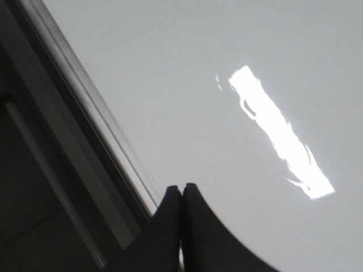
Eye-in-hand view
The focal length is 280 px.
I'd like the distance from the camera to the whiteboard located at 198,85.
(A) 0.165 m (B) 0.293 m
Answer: B
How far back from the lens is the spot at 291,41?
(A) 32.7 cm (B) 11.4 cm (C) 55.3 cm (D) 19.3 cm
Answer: A
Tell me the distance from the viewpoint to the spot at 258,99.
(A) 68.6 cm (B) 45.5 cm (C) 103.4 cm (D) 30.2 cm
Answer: D
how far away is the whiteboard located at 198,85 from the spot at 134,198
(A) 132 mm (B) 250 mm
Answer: A
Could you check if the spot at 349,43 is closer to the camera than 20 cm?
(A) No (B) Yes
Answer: A
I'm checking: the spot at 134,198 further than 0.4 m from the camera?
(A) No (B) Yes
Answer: A
